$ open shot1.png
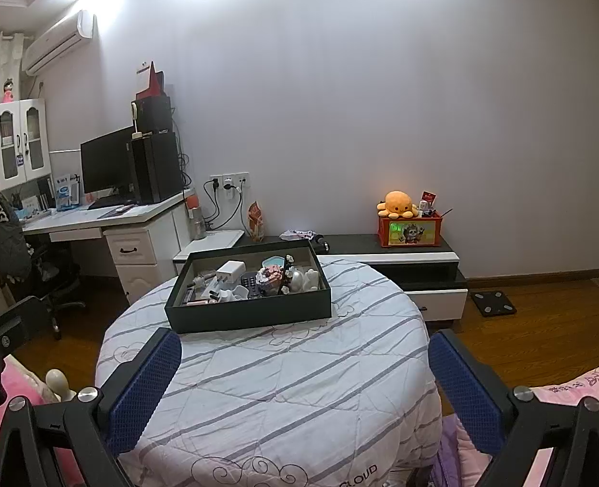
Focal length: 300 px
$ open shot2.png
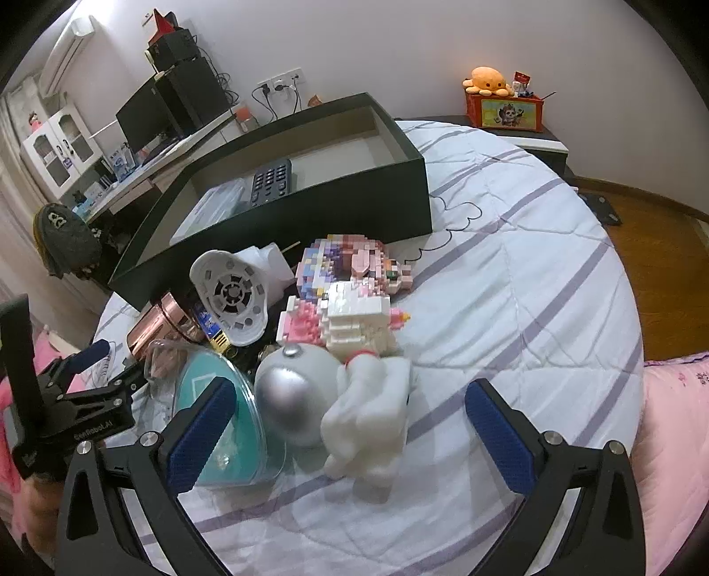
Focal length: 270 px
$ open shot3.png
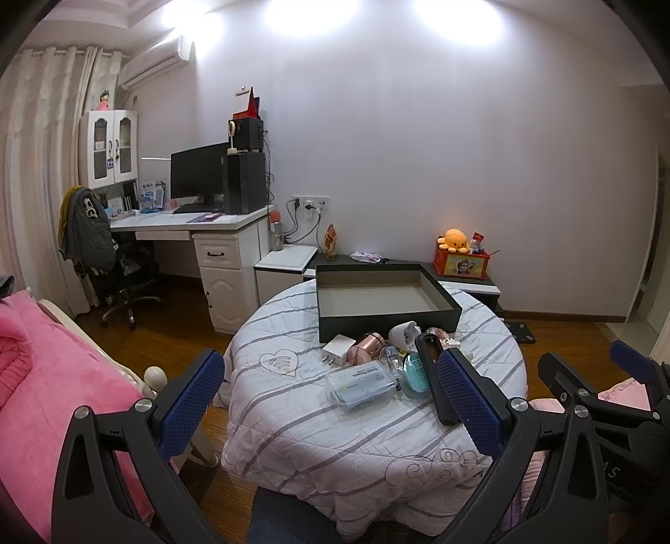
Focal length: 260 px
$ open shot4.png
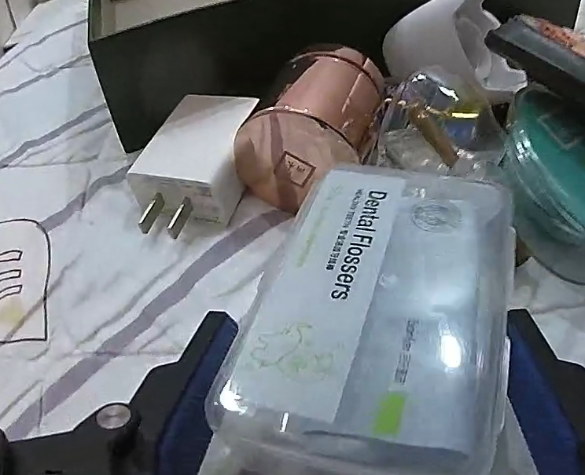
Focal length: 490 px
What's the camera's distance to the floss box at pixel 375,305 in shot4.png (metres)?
0.10
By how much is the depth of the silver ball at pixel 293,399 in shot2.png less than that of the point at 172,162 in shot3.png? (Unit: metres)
1.45
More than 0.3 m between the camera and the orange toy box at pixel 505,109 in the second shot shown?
yes
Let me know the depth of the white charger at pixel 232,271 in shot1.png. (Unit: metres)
0.55
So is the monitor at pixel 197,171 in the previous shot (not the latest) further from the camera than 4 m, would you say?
no
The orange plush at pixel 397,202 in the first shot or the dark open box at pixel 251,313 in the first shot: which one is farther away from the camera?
orange plush
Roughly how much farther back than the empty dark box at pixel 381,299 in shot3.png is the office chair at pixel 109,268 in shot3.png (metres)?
0.61
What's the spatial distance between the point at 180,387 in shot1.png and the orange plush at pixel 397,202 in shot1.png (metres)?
1.32
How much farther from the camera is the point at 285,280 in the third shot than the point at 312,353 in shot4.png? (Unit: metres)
1.40
